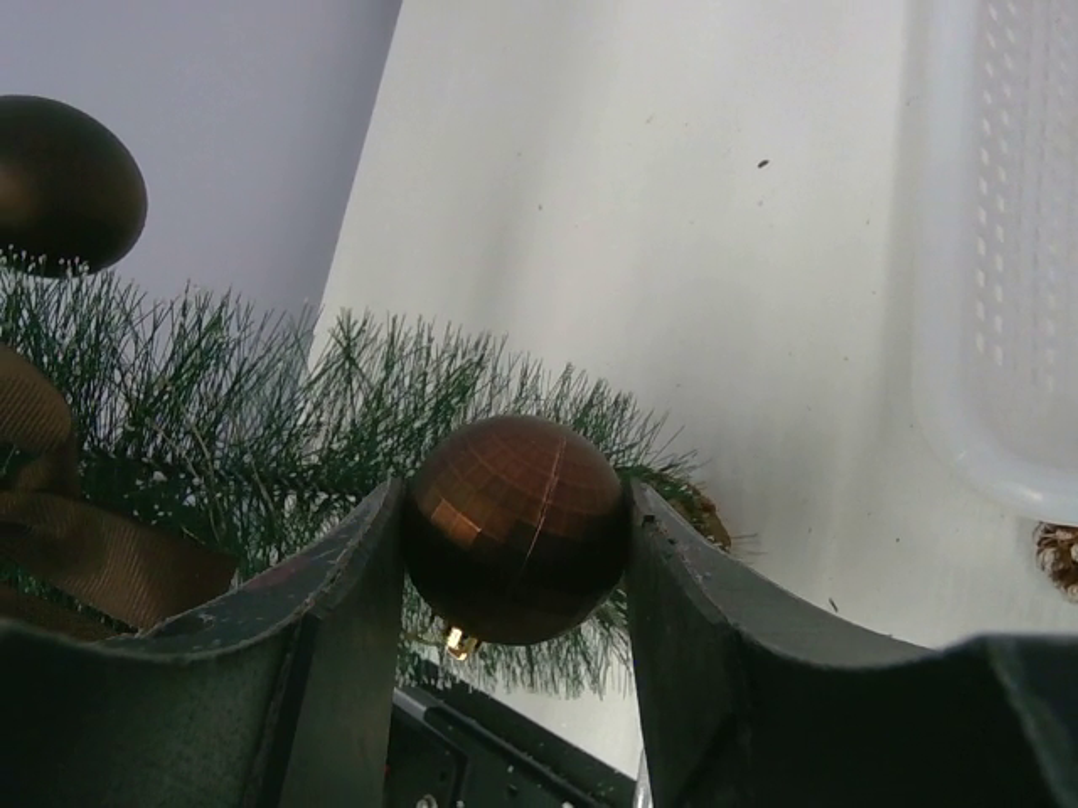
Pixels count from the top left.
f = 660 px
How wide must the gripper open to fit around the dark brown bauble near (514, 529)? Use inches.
approx. 1.7in
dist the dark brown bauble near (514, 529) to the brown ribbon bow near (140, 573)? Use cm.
approx. 9.2cm
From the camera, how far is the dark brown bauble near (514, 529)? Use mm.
approx. 120mm
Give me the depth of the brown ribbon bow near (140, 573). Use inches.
approx. 5.8in
